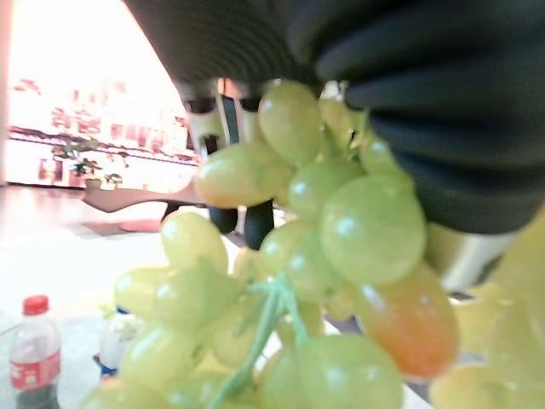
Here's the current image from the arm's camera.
camera range to the spot at [215, 262]: 77 millimeters.
the spot at [270, 170] vs the spot at [23, 368] farther: The spot at [23, 368].
measured distance the spot at [281, 309] to the spot at [248, 136]: 54 millimeters.
the spot at [215, 262] distance from the spot at [270, 170]: 31 millimeters.
